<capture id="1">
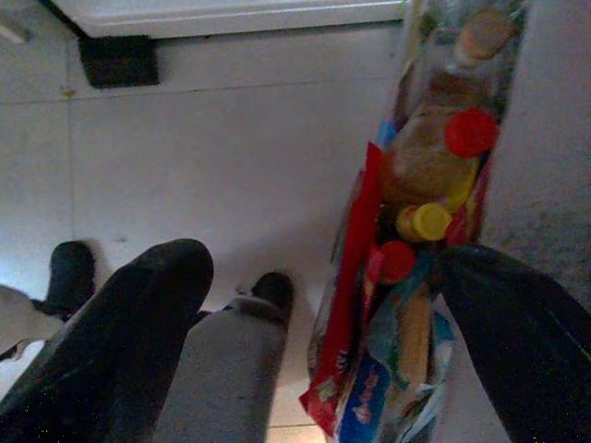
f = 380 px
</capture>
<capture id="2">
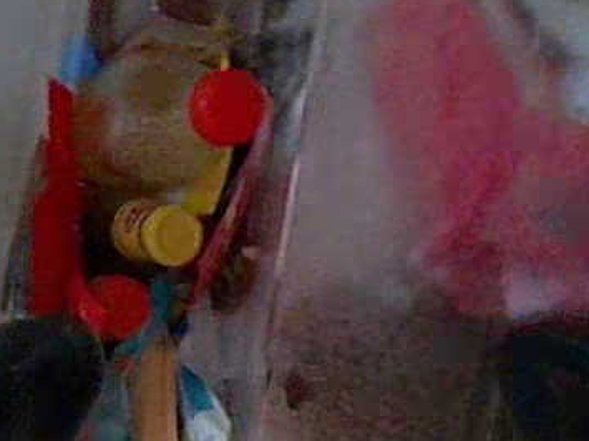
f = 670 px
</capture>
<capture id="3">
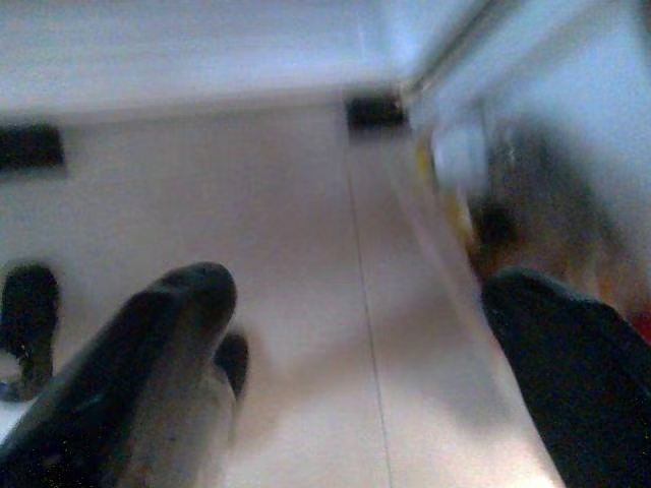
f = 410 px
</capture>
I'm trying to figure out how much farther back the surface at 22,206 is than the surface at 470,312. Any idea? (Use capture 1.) Approx. 53.9 centimetres
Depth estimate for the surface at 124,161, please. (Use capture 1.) Approx. 61.3 centimetres
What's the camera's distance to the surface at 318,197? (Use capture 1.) Approx. 61.1 centimetres
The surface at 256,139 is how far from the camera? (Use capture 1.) Approx. 61.2 centimetres
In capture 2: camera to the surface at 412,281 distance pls Approx. 10.9 centimetres
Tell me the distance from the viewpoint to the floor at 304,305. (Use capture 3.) Approx. 62.3 centimetres
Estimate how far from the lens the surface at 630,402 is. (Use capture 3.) Approx. 6.2 centimetres
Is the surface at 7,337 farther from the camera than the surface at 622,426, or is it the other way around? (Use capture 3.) The surface at 7,337
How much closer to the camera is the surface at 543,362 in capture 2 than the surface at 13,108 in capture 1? 52.7 centimetres
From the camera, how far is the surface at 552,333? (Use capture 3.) Approx. 7.7 centimetres
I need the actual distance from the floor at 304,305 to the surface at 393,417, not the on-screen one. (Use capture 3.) Approx. 21.8 centimetres
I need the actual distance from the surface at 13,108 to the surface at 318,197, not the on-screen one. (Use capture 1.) Approx. 52.4 centimetres
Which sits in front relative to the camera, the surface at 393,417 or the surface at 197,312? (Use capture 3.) The surface at 197,312
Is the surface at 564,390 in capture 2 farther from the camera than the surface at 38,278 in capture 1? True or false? False
